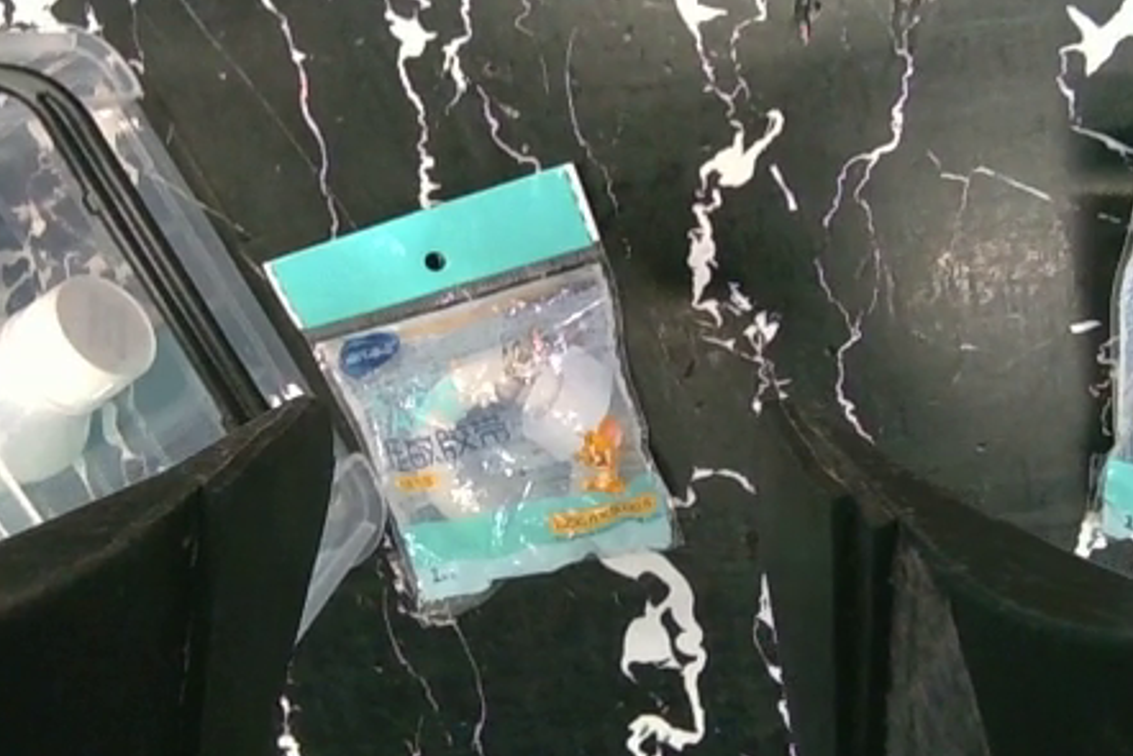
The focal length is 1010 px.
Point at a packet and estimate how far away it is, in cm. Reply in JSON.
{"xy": [454, 319], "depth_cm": 24.5}
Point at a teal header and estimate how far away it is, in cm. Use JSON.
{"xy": [529, 221], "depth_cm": 23.5}
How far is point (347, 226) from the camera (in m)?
0.251
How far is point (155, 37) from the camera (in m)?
0.246
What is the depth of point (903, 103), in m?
0.220
